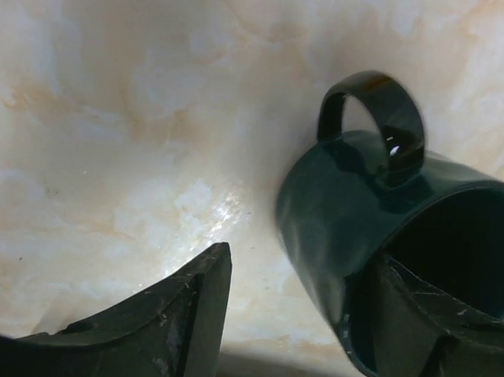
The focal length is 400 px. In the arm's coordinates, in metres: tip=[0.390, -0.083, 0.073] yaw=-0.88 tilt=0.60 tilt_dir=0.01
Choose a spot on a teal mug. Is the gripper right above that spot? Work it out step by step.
Teal mug: at (375, 198)
Spot straight below the gripper: (249, 202)
Error right in the picture ≈ 0.023 m
Error up in the picture ≈ 0.025 m
Picture right, in the arm's axes = (cos(yaw), sin(yaw)) = (cos(-0.88), sin(-0.88)) = (0.637, -0.771)
Picture up, in the arm's axes = (-sin(yaw), cos(yaw)) = (0.771, 0.637)
Move = error right * picture right + error up * picture up = 0.023 * (0.637, -0.771) + 0.025 * (0.771, 0.637) = (0.034, -0.002) m
New position = tip + move = (0.390, -0.083) + (0.034, -0.002) = (0.424, -0.085) m
Distance to move = sqrt(0.034^2 + (-0.002)^2) = 0.034 m
Lined up (within 0.02 m)? 0.034 >= 0.02, so no
